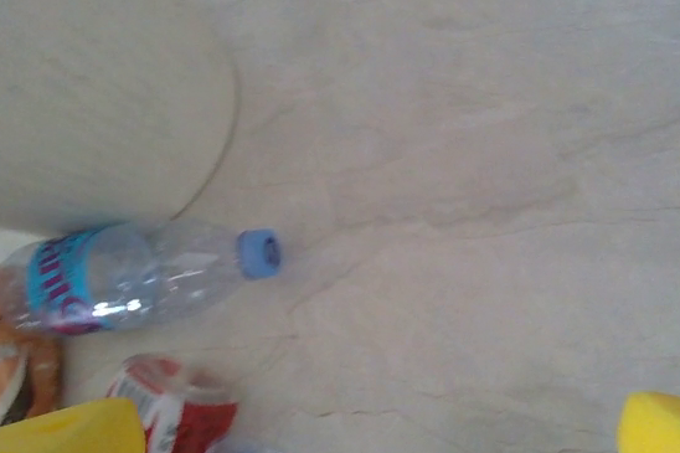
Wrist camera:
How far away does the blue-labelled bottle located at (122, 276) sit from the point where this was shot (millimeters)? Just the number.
312
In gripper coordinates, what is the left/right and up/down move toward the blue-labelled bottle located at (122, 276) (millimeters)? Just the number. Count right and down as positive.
-162, 88
